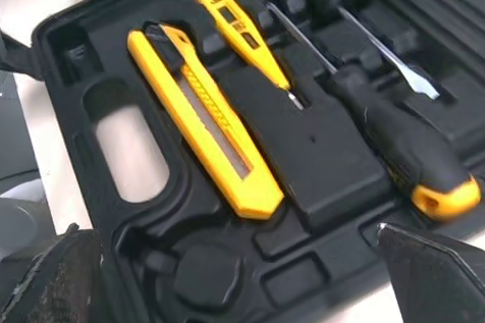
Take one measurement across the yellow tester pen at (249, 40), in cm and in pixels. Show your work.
Real size ≈ 1.7 cm
Endpoints: (237, 51), (260, 32)
Apparent size = sqrt((260 - 237)^2 + (51 - 32)^2) = 30 px
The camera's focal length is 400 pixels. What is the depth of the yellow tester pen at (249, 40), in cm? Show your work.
Depth = focal length * real size / apparent size = 400 * 1.7 / 30 = 22.7 cm
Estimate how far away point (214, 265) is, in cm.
16.1
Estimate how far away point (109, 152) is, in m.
0.219
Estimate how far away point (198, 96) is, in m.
0.200
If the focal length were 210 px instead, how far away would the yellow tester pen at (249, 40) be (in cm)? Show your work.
Depth = focal length * real size / apparent size = 210 * 1.7 / 30 = 11.9 cm
